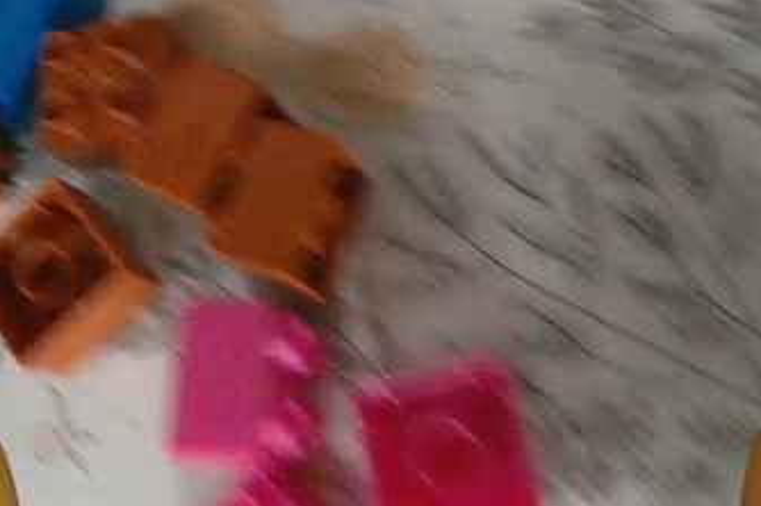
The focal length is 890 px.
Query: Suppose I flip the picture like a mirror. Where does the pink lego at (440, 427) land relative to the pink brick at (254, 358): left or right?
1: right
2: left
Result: 2
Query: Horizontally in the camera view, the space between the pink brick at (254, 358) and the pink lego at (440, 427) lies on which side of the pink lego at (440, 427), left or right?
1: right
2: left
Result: 2
